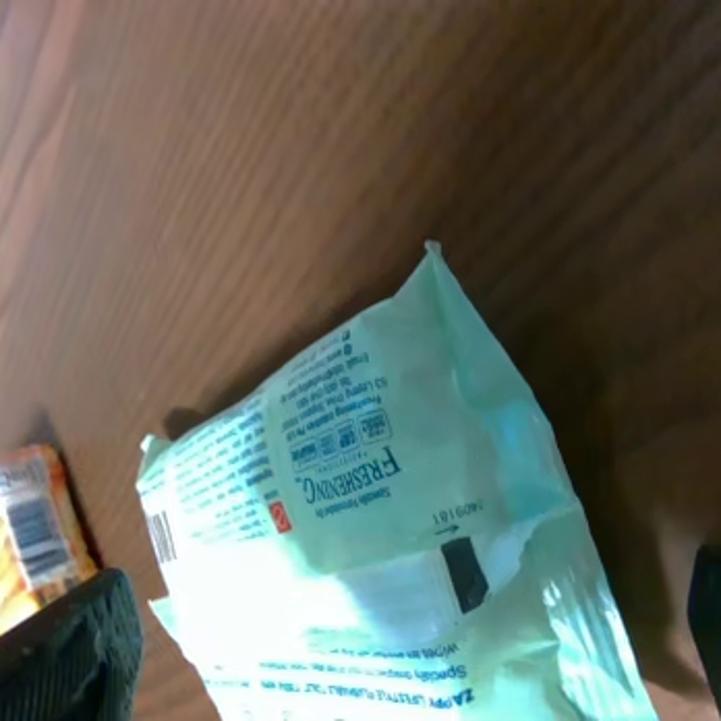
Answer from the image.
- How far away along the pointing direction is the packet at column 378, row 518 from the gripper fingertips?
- 1.2 centimeters along the approach axis.
